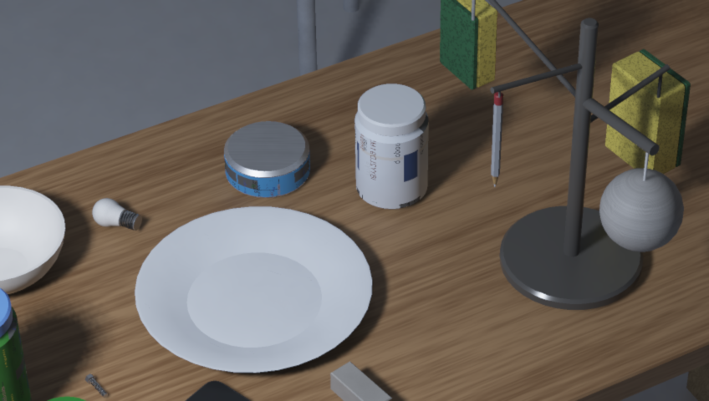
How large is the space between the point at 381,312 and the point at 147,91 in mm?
1607

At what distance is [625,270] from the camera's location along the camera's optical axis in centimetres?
191.6

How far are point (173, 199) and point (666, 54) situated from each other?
56.0cm

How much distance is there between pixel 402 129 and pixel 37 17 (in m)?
1.783

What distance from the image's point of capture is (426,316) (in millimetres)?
1894

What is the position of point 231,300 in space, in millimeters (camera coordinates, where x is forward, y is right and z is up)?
(1907, -115, -93)

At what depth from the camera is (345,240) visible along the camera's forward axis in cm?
194.2

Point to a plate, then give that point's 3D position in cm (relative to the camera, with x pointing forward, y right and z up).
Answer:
[253,289], at (191.7, -9.5, -8.4)

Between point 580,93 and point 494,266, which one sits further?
point 494,266

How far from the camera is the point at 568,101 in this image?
2.125 metres

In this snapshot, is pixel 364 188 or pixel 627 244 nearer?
pixel 627 244

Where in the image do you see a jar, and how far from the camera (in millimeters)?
(391, 146), 1943 millimeters

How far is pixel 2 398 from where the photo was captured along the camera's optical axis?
5.709ft

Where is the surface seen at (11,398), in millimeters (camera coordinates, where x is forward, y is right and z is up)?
(1748, -294, -169)

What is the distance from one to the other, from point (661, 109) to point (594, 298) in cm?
18.6

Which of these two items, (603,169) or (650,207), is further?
(603,169)

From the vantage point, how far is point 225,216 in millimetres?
1971

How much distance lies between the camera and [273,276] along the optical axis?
1.931 metres

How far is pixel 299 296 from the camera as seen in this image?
75.20 inches
